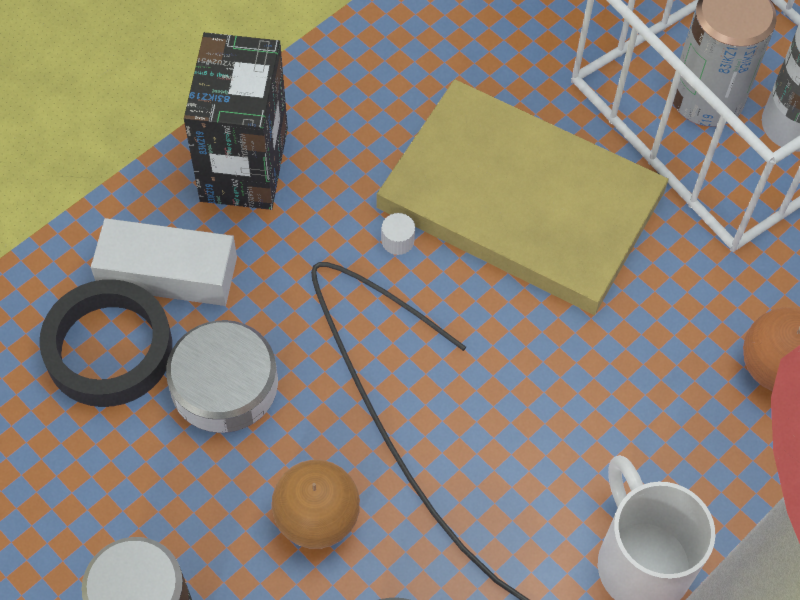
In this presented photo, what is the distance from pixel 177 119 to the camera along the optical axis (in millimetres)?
2164

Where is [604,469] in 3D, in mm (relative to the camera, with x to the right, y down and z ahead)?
(159, 132, 1131)

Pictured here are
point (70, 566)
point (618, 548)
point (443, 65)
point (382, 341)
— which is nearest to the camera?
point (618, 548)

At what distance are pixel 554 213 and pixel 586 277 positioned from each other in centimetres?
6.5

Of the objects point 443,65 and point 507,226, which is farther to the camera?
point 443,65

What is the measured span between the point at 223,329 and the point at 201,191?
14.2 centimetres

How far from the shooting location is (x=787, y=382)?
0.490 m

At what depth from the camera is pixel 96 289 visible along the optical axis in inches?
46.05

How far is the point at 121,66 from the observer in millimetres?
2208

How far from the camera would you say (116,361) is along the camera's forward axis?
3.827ft

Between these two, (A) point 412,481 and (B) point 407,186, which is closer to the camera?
(A) point 412,481

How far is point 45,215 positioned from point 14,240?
0.057 m

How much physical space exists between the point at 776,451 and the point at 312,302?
2.341 feet

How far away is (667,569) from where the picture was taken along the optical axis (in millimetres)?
1090

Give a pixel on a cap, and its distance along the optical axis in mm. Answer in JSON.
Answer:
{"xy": [398, 233], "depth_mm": 1202}

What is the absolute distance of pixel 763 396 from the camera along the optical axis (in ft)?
3.815

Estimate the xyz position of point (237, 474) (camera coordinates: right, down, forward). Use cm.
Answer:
(-12.5, 13.5, 112.3)

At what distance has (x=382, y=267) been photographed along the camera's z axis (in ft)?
3.975
